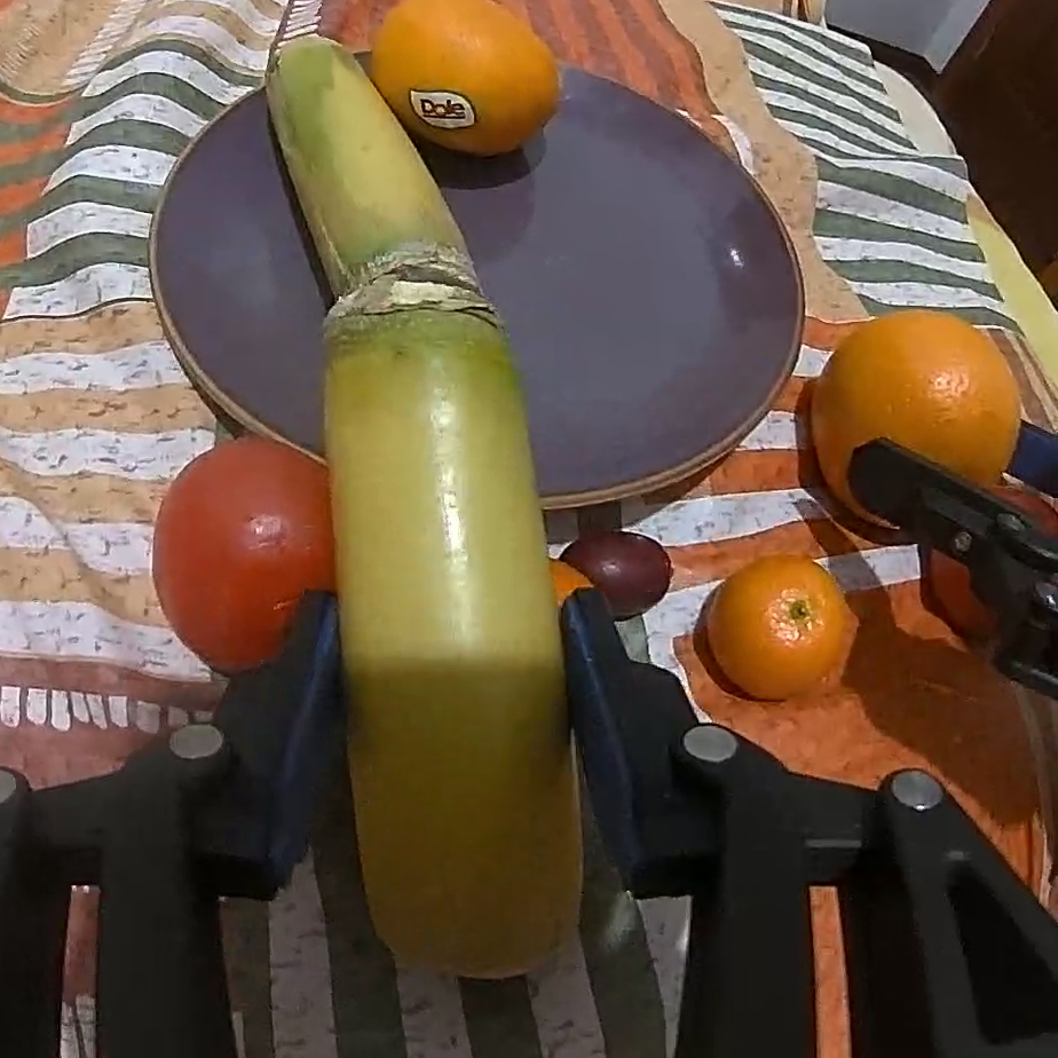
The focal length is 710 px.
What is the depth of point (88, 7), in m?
0.24
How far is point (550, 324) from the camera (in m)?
0.20
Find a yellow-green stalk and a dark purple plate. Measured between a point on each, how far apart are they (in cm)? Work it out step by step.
Yellow-green stalk: at (452, 655), depth ≈ 9.7 cm
Dark purple plate: at (637, 268), depth ≈ 21.1 cm
Offset in the image plane ≈ 10.0 cm
Depth offset = 21.1 − 9.7 = 11.4 cm
Distance = √(offset in the image plane² + depth offset²) = √(10.0² + 11.4²) = 15.2 cm
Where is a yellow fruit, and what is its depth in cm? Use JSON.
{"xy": [471, 81], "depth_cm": 18.8}
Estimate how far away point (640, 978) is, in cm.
9.8
